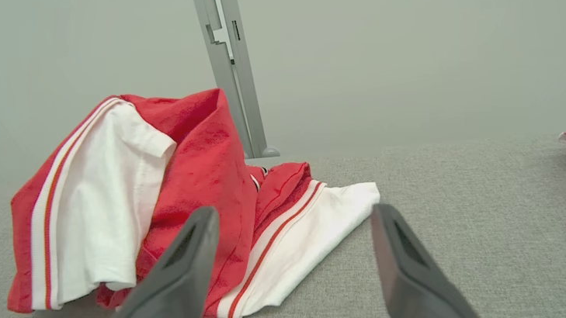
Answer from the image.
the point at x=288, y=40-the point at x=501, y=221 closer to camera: the point at x=501, y=221
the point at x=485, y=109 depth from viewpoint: 0.740 m
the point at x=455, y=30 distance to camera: 0.687 m
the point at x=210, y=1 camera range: 0.720 m
